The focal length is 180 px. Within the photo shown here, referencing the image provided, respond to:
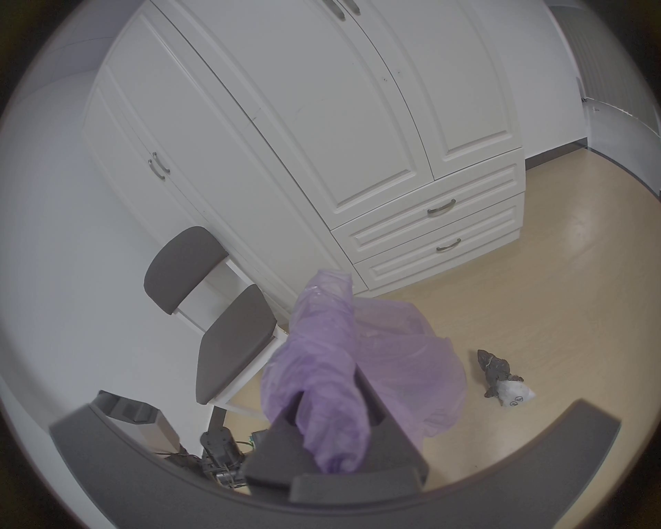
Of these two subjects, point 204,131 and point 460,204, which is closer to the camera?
point 204,131

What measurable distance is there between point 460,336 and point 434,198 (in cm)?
50.0

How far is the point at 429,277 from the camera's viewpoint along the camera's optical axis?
78.0 cm

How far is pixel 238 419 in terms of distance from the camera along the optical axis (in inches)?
29.16

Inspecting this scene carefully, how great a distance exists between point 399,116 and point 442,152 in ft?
0.564

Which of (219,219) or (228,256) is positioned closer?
(219,219)

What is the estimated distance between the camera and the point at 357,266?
2.459ft

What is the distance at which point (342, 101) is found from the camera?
1.221 feet

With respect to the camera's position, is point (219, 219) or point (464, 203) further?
point (219, 219)

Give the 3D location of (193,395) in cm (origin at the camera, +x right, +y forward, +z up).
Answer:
(-78.4, 71.8, -74.5)

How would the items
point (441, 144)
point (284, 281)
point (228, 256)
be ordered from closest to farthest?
point (441, 144) < point (228, 256) < point (284, 281)

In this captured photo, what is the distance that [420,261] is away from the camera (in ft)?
2.345

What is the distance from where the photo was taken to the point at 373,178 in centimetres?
51.2

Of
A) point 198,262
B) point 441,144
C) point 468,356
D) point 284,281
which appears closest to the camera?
point 441,144

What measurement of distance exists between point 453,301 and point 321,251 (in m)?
0.585

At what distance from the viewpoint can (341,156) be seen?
477 millimetres

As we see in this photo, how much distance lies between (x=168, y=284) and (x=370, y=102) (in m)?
0.935

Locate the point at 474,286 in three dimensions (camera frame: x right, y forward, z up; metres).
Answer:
(0.605, 0.623, -0.089)

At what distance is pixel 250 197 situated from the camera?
566 millimetres

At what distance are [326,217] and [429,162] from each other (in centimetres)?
38.3

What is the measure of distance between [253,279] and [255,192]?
1.443 ft

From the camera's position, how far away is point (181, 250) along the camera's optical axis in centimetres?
57.6

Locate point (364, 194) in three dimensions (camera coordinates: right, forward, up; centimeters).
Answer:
(10.9, 55.2, 22.8)
